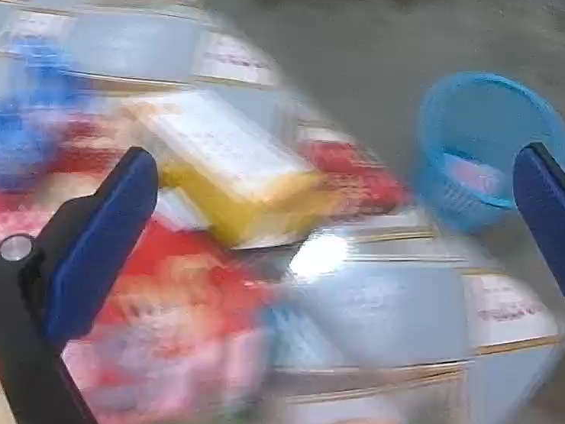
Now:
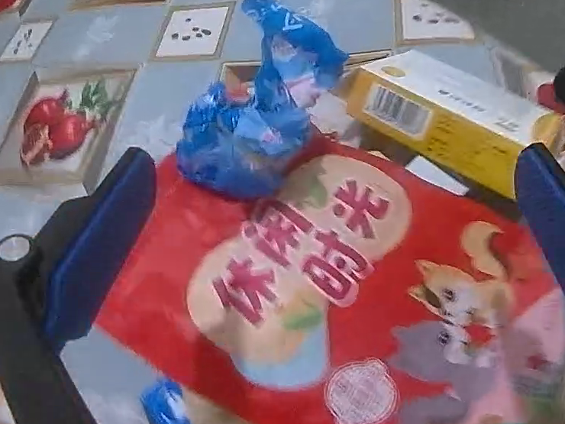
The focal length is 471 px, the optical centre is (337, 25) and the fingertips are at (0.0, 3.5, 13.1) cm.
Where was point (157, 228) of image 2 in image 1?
out of view
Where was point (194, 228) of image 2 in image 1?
out of view
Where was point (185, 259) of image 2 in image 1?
out of view
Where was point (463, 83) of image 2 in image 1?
[238, 129]
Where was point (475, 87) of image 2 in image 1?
[246, 134]
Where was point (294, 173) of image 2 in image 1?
[45, 181]
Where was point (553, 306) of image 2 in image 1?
[257, 339]
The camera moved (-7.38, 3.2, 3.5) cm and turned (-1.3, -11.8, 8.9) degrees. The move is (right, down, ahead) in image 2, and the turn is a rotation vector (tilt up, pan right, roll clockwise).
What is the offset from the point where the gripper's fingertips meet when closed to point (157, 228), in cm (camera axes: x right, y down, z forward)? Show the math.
Same point in image 1: out of view, so can't triangulate
Depth: about 17.0 cm
Right of the camera: about -7.4 cm
Down from the camera: about 8.4 cm
From the fingertips = (right, down, depth) - fingertips = (-7.4, 8.4, 17.0) - (0.0, 3.5, 13.1) = (-7.4, 4.9, 3.9) cm
Is that point where the fingertips would close? no
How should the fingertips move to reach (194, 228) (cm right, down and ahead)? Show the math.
Same point in image 1: out of view, so can't triangulate
Depth: about 17.2 cm
Right of the camera: about -5.8 cm
Down from the camera: about 8.2 cm
From the fingertips = (right, down, depth) - fingertips = (-5.8, 8.2, 17.2) - (0.0, 3.5, 13.1) = (-5.8, 4.7, 4.1) cm
Is that point where the fingertips would close? no
